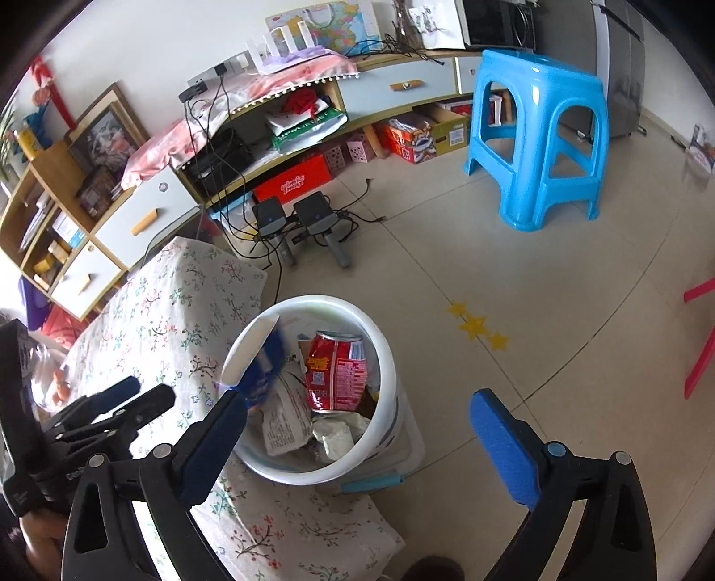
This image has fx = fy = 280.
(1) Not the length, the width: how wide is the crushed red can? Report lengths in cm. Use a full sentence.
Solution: A grasp on the crushed red can requires a jaw opening of about 6 cm.
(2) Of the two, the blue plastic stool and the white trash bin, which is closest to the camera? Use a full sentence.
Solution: Of the blue plastic stool and the white trash bin, the shallower in depth is the white trash bin.
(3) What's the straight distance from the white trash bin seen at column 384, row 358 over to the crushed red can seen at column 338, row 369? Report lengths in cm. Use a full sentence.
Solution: Measured point to point, the white trash bin and the crushed red can are 7 cm apart.
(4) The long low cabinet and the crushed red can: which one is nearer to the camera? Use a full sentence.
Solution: Between the long low cabinet and the crushed red can, the one more in the foreground is the crushed red can.
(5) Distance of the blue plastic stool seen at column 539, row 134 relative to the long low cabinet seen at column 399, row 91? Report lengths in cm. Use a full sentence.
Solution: A straight line from the long low cabinet to the blue plastic stool would be 52 cm long.
